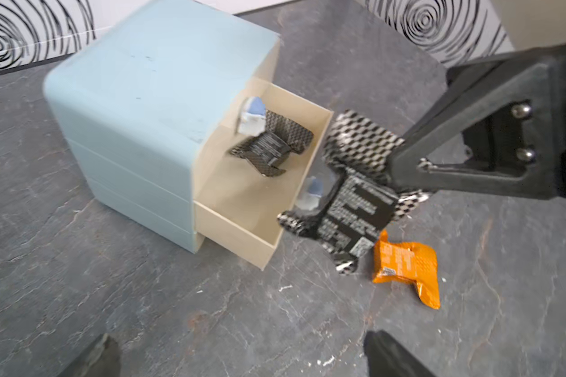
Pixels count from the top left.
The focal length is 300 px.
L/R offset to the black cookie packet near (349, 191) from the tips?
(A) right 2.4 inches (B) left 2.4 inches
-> A
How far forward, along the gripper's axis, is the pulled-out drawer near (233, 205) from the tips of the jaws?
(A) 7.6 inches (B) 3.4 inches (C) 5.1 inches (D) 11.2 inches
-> A
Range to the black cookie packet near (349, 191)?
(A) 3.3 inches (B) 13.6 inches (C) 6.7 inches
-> C
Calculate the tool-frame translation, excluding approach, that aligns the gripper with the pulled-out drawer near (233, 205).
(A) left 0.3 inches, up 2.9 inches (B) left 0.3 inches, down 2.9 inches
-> B
